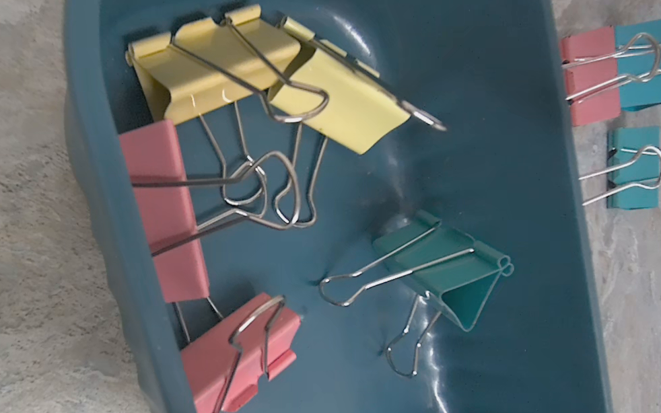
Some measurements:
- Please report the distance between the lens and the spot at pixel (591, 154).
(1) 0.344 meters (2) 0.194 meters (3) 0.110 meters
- 1
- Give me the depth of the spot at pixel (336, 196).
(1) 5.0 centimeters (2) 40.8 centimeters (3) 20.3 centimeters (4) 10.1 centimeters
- 3
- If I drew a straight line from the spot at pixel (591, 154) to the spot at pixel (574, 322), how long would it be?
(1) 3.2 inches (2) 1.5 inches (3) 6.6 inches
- 3
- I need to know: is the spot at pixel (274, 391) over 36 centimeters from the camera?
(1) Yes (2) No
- 2
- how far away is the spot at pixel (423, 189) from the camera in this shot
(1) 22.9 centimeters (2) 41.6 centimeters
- 1
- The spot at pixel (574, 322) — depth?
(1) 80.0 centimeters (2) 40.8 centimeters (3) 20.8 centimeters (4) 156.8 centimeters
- 3
